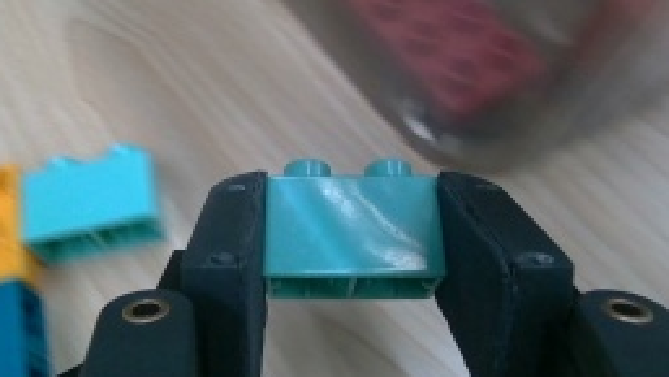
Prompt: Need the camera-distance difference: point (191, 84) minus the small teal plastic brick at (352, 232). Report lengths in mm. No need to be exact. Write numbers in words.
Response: seventy-nine millimetres

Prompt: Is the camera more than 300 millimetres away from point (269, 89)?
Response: no

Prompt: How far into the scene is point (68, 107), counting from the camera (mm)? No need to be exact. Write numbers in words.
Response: one hundred sixty-three millimetres

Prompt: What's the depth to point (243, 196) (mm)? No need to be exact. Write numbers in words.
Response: eighty-eight millimetres

